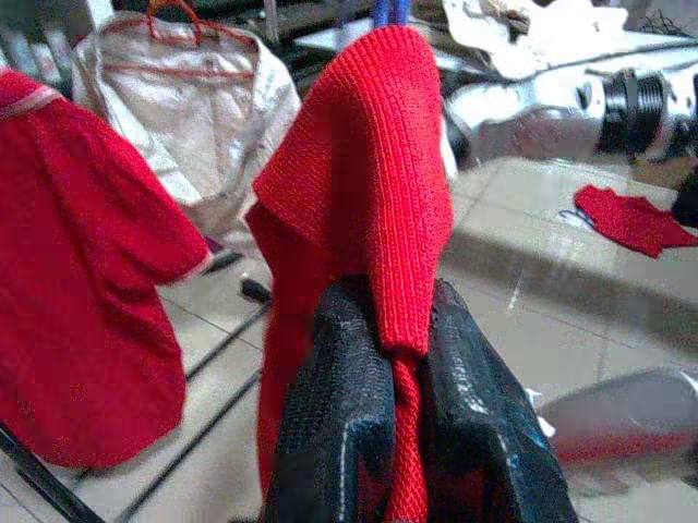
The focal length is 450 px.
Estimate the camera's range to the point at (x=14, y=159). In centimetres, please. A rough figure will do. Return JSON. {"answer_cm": 48}
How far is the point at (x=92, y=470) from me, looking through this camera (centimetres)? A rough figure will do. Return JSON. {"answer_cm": 88}
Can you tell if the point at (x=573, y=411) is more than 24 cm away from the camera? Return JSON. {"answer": true}
